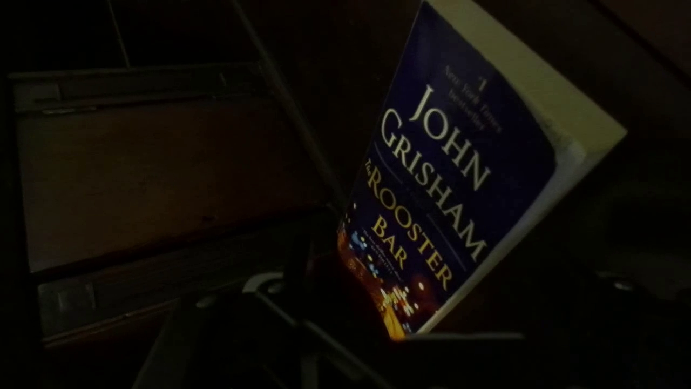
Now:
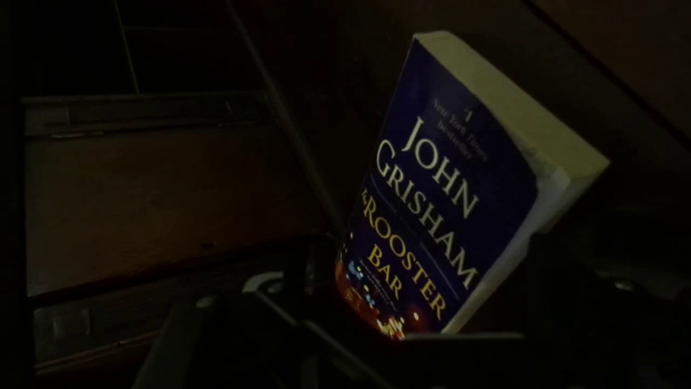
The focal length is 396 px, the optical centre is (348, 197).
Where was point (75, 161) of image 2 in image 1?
[69, 137]
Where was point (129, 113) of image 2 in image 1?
[121, 87]
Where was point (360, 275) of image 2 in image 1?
[364, 245]
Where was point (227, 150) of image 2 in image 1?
[223, 123]
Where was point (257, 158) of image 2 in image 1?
[254, 131]
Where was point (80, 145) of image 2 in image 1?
[72, 120]
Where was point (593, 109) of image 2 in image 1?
[601, 59]
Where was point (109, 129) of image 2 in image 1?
[101, 104]
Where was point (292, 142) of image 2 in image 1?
[289, 113]
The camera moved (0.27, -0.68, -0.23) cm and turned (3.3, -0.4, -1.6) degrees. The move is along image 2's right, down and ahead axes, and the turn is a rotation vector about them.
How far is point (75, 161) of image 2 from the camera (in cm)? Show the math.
In image 1: (69, 137)
Lens distortion: small
Without the rotation = (69, 137) rotated by (-3.3, 0.4, 1.6) degrees = (77, 153)
Shift in y = 153 - 161 = -8 px, too small to triangulate
Estimated depth ≈ 33.4 cm
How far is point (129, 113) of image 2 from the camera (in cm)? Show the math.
In image 1: (121, 87)
Lens distortion: small
Without the rotation = (121, 87) rotated by (-3.3, 0.4, 1.6) degrees = (131, 105)
Shift in y = 105 - 113 = -8 px, too small to triangulate
Estimated depth ≈ 38.6 cm
